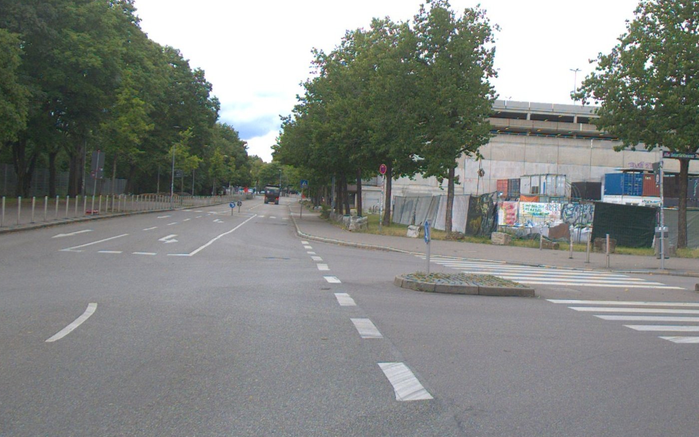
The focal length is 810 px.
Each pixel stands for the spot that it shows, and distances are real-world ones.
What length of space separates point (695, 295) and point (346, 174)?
151 feet

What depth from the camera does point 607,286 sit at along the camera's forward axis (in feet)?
55.9

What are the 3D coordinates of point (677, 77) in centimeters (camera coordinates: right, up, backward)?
(1152, 472, -2757)

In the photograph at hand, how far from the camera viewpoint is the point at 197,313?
1077cm

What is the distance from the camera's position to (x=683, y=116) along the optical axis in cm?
2727

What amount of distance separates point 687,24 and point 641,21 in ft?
6.26

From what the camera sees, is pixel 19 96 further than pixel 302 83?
No

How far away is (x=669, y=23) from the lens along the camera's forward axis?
3126cm

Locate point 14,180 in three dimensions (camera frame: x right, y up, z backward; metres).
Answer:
(-23.40, 2.53, -57.92)

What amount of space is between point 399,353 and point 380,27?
38.0m

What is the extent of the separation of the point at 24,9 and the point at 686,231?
33795 millimetres

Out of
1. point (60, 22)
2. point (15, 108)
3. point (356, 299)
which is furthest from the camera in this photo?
point (60, 22)

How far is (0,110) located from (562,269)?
24.6 metres

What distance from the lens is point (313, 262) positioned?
20.4m

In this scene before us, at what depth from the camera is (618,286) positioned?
1705cm

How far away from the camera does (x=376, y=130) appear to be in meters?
37.3

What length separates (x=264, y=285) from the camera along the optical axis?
1450 centimetres

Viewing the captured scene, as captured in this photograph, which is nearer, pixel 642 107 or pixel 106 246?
pixel 106 246

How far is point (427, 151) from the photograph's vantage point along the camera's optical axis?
38.7m

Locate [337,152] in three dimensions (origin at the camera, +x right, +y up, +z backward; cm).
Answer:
(-72, 395, -5081)

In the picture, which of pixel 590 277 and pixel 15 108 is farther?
pixel 15 108

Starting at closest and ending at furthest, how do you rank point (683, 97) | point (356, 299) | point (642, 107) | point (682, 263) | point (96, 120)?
point (356, 299) → point (682, 263) → point (683, 97) → point (642, 107) → point (96, 120)

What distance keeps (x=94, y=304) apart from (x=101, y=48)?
3734 cm
